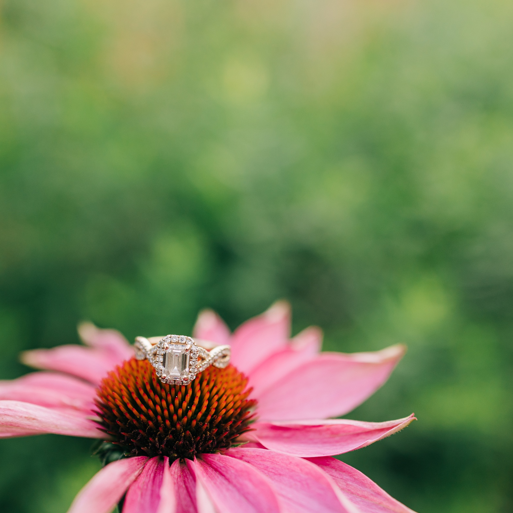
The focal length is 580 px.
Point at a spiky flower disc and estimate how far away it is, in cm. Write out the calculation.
Pixel: (173, 410)
Endpoints: (97, 409), (251, 412)
Size in the image = √((251 - 97)² + (412 - 409)²) = 154 px
Actual size ≈ 3.3 cm
Distance from the camera = focal length × actual size / size in the image = 580 × 3.3 / 154 = 12.4 cm
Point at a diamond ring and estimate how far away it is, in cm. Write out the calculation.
Pixel: (181, 356)
Endpoints: (134, 353), (229, 359)
Size in the image = √((229 - 134)² + (359 - 353)²) = 95 px
Actual size ≈ 2.2 cm
Distance from the camera = focal length × actual size / size in the image = 580 × 2.2 / 95 = 13.4 cm
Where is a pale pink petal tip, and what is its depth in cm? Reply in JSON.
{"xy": [8, 419], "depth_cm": 11.0}
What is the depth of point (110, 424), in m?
0.127
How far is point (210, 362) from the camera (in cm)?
13.5
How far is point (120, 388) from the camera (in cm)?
12.8
